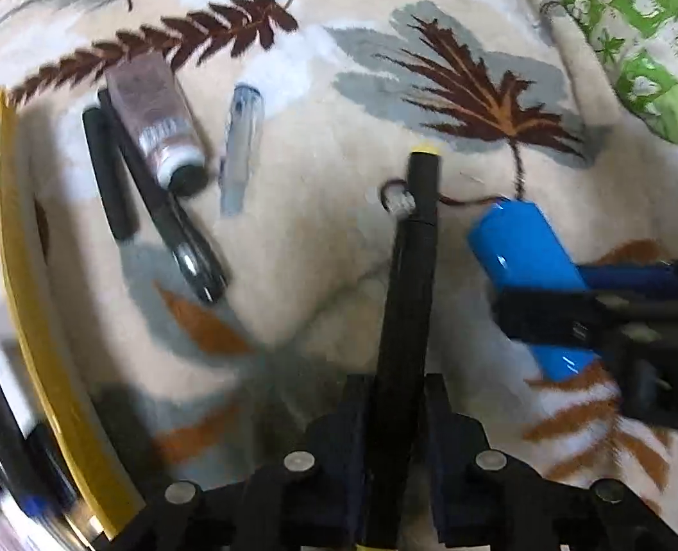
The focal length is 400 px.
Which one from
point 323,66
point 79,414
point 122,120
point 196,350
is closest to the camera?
point 79,414

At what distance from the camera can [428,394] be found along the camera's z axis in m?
0.108

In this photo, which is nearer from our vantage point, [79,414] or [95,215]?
[79,414]

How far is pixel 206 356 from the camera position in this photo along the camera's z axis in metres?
0.131

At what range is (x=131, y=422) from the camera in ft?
0.398

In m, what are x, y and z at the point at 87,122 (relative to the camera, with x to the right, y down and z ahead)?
(-0.128, -0.075, 0.158)

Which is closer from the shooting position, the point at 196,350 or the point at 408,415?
the point at 408,415

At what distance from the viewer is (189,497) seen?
6.4 centimetres

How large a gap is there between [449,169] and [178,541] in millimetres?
158

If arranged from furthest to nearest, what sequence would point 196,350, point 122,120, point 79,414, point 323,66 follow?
point 323,66
point 122,120
point 196,350
point 79,414

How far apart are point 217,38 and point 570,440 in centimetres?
25.8

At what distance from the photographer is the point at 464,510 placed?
6.4cm

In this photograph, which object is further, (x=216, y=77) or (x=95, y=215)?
(x=216, y=77)

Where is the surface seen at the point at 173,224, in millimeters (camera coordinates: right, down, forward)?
(-64, -19, 141)

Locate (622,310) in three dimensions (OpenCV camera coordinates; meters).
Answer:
(0.067, 0.008, 0.077)

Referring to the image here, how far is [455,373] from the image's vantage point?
0.129 meters

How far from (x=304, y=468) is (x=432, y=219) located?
0.300 feet

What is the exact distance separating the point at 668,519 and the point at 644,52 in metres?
0.251

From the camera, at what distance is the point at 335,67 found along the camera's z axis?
17.9cm

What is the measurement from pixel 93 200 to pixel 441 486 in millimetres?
174

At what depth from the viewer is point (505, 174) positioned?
0.159 meters

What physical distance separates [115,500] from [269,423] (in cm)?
5.9

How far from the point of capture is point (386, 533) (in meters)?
0.095
